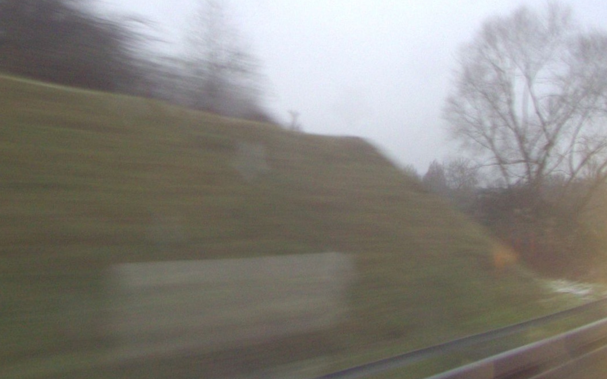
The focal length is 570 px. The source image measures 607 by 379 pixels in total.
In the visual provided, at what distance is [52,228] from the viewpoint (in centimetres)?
585

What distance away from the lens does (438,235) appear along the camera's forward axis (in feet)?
38.3

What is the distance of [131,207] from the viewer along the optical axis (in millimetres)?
6756

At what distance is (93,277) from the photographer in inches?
222

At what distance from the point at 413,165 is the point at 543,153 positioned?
70.9ft

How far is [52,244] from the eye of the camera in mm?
5668

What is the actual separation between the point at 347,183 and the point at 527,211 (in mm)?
22584

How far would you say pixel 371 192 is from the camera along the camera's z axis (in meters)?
11.4

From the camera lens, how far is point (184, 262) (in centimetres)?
651

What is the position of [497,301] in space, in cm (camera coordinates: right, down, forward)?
(352, 197, 1053)

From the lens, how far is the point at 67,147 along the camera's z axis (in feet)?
23.7

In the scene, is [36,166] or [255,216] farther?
[255,216]

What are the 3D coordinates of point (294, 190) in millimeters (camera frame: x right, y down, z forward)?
(-167, 25, 9439)

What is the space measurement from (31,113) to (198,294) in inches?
135

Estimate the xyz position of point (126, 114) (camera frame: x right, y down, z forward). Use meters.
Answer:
(-2.71, -1.09, 8.61)

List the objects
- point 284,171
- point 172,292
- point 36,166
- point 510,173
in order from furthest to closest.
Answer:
point 510,173
point 284,171
point 36,166
point 172,292

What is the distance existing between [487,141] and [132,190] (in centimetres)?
3459

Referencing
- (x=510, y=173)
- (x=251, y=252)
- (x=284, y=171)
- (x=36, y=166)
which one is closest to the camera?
(x=36, y=166)

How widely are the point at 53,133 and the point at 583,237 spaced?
27.0 m

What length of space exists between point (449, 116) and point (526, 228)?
936cm

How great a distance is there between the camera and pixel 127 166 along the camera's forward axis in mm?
7553

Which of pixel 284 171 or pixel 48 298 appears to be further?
pixel 284 171

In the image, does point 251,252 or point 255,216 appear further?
point 255,216
